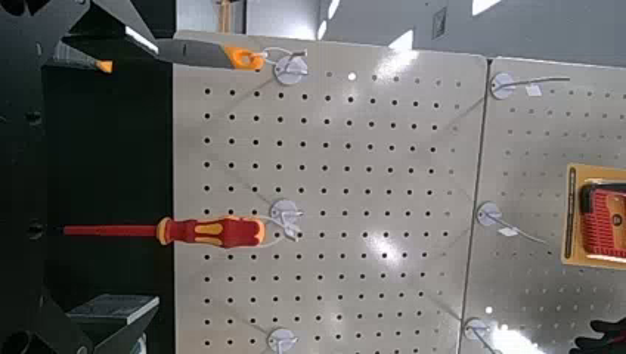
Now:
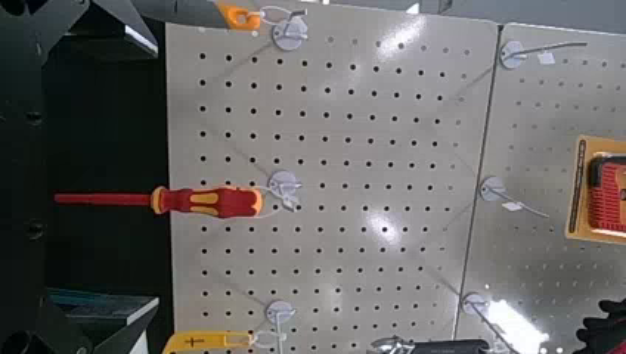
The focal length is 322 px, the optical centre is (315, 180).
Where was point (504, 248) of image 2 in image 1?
[503, 272]
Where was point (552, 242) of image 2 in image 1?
[550, 267]
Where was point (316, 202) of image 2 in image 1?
[317, 230]
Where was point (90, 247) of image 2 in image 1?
[94, 276]
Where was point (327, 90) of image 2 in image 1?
[326, 122]
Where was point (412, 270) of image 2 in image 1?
[413, 296]
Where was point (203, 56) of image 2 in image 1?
[208, 91]
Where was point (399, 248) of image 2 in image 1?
[399, 274]
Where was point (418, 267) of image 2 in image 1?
[419, 293]
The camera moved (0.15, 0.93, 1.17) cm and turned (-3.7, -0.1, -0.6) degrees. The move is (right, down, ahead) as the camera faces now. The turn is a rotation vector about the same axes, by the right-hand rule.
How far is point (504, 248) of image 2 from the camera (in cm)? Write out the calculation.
Same point in image 1: (503, 272)
Lens distortion: small
Corrected for the turn = (503, 272) rotated by (3.7, 0.1, 0.6) degrees = (500, 252)
Parallax in x = 500 - 504 = -4 px, too small to triangulate
Depth by eye ≈ 45.7 cm
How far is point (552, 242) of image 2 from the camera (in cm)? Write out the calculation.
Same point in image 1: (550, 267)
Lens distortion: small
Corrected for the turn = (550, 267) rotated by (3.7, 0.1, 0.6) degrees = (546, 248)
Parallax in x = 546 - 552 = -6 px, too small to triangulate
Depth by eye ≈ 46.6 cm
